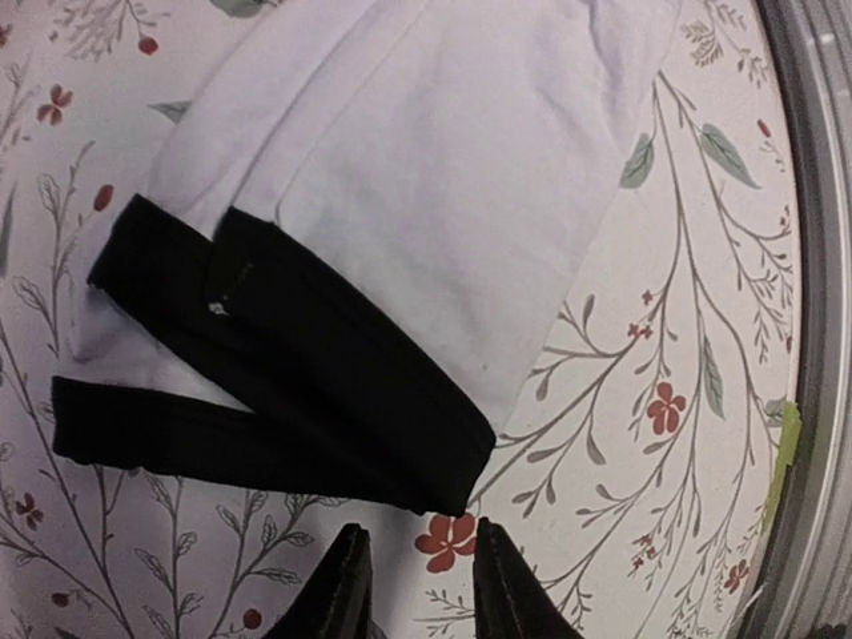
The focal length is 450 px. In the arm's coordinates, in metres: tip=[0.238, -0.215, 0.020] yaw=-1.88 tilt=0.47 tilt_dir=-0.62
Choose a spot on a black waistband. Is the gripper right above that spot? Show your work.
Black waistband: pixel (306, 386)
Where the gripper would land: (412, 506)
Offset right in the image ~ -0.024 m
Offset up in the image ~ 0.036 m
Image right, in the arm's axes = (cos(yaw), sin(yaw)) = (cos(-1.88), sin(-1.88)) = (-0.304, -0.953)
Image up, in the arm's axes = (-sin(yaw), cos(yaw)) = (0.953, -0.304)
Move = offset right * image right + offset up * image up = -0.024 * (-0.304, -0.953) + 0.036 * (0.953, -0.304) = (0.042, 0.012) m
Goal = tip + move = (0.238, -0.215) + (0.042, 0.012) = (0.280, -0.203) m
Length of the move = sqrt(0.042**2 + 0.012**2) = 0.044 m
Lined up (within 0.02 m)? 0.044 >= 0.02, so no
